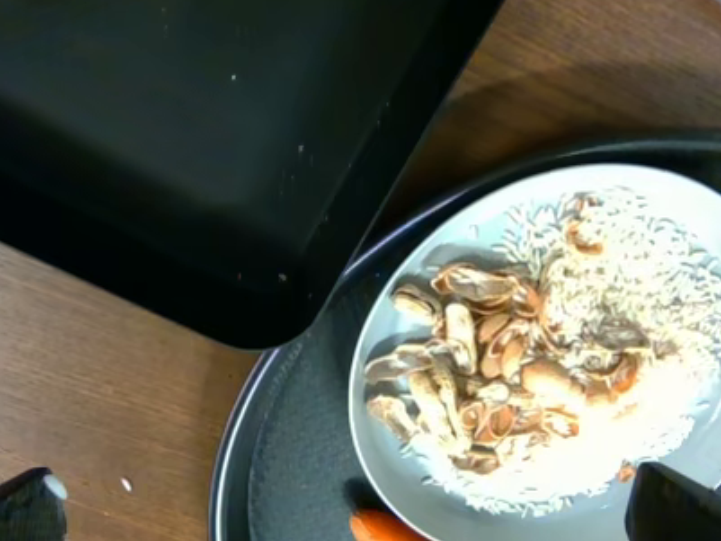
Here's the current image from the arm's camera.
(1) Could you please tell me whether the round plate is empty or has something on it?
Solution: The round plate has food on it, including rice and peanuts.
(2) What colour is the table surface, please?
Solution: Brown
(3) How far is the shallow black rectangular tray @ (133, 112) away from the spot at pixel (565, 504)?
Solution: about 26.1 cm
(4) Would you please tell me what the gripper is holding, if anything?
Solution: The gripper doesn't appear to be holding anything; its fingers are apart.
